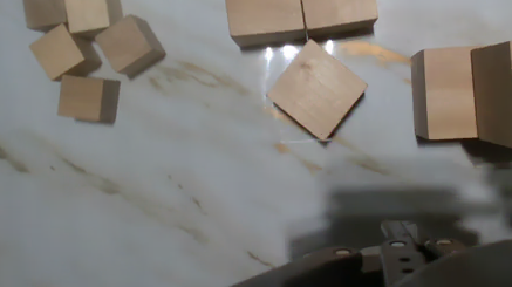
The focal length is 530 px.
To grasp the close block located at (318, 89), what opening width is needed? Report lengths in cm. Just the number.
4.8
